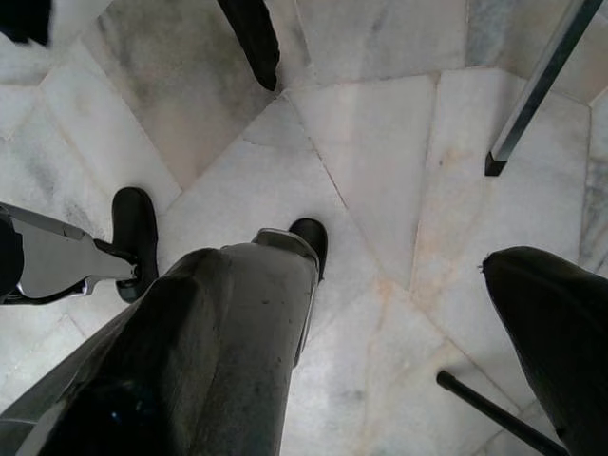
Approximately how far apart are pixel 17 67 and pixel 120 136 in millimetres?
185

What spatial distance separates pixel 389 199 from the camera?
1.937 feet

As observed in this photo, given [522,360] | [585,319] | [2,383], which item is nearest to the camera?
[585,319]

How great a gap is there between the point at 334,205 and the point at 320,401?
0.329 m

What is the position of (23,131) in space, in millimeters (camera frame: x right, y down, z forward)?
(-447, -145, 604)

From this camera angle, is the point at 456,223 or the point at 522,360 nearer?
the point at 522,360

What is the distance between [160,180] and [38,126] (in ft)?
0.688

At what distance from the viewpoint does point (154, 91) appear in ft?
1.922

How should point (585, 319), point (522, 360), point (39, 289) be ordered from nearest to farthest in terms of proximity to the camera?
point (585, 319) < point (522, 360) < point (39, 289)

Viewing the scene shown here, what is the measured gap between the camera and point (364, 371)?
24.73 inches

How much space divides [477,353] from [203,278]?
0.646 meters

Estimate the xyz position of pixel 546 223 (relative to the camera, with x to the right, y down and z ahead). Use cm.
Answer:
(37.4, 0.1, 59.0)

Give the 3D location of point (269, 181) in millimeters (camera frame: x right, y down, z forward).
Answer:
(-55, -64, 597)

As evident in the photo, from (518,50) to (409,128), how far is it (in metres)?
0.188

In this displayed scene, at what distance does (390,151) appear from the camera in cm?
58.1

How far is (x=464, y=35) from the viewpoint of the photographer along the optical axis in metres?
0.555

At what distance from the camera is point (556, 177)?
579 mm

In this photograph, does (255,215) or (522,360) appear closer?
(522,360)

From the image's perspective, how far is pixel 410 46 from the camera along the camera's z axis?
1.836ft

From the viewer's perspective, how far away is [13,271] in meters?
0.329

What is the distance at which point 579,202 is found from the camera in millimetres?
585

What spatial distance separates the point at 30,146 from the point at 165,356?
27.60 inches
